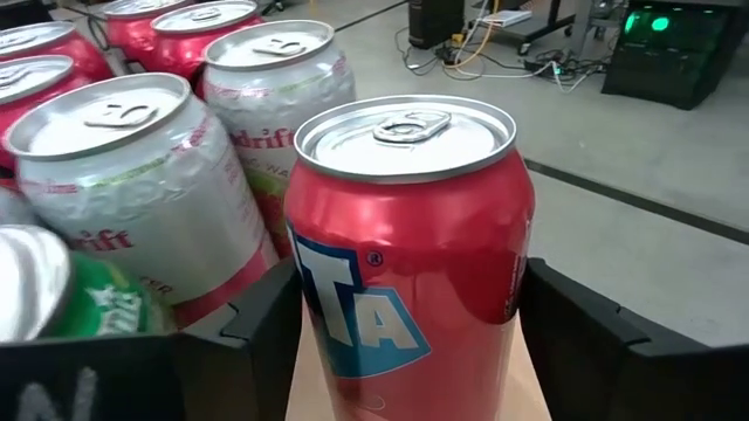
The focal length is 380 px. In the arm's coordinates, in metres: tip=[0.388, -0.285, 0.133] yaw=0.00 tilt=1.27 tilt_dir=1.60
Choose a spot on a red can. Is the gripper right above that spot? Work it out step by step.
Red can: pixel (409, 253)
Spot straight below the gripper: (415, 277)
Error right in the image ≈ -0.001 m
Error up in the image ≈ -0.020 m (as if seen from straight overhead; perspective puts the point's pixel above the landing spot)
Image right, in the arm's axes = (cos(yaw), sin(yaw)) = (cos(0.00), sin(0.00)) = (1.000, 0.000)
Image up, in the arm's axes = (-sin(yaw), cos(yaw)) = (0.000, 1.000)
Move = error right × image right + error up × image up = -0.001 × (1.000, 0.000) + (-0.020) × (0.000, 1.000) = (-0.001, -0.020) m
New position = tip + move = (0.388, -0.285) + (-0.001, -0.020) = (0.387, -0.305) m
Distance to move = √((-0.001)² + (-0.020)²) = 0.02002 m
Lined up (within 0.02 m)? 0.02002 ≥ 0.02, so no
